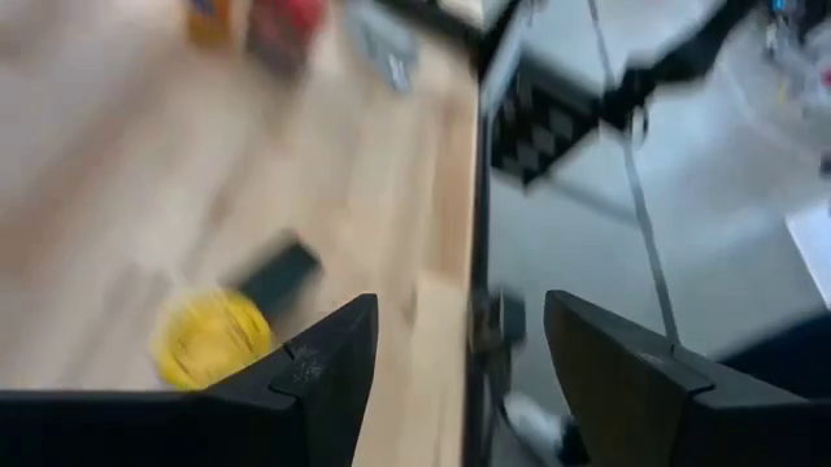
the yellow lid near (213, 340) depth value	19 centimetres
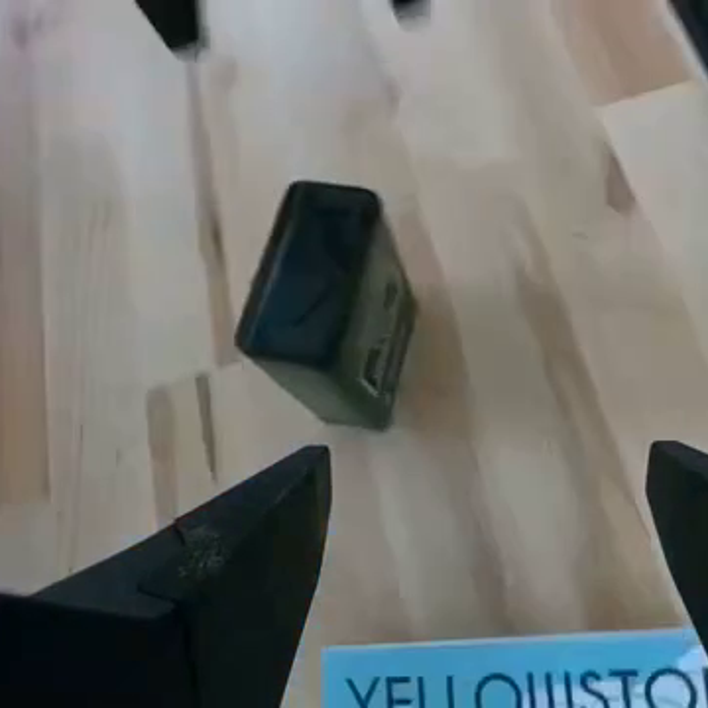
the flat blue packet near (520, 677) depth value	21 centimetres
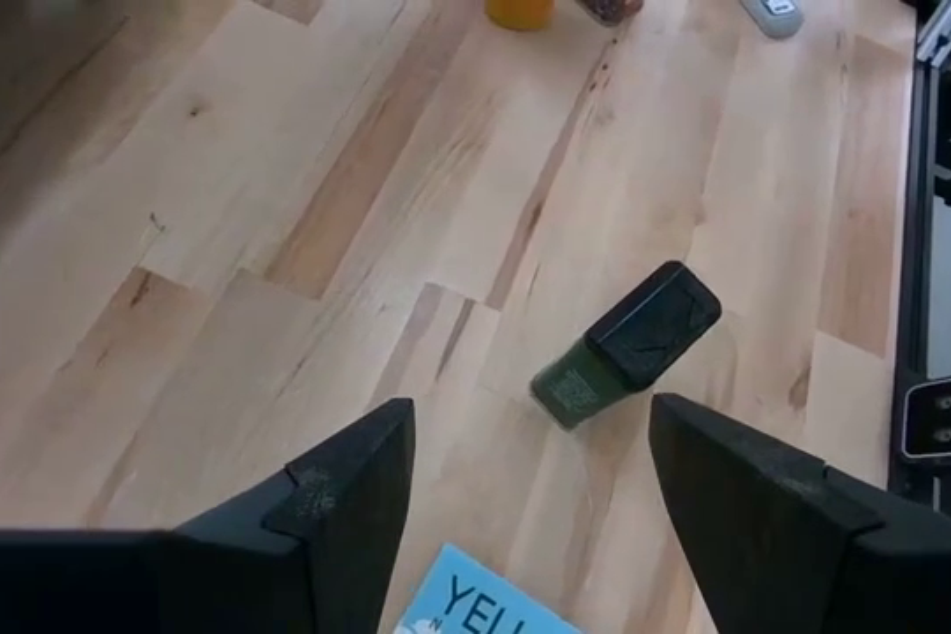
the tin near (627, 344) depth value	22 centimetres
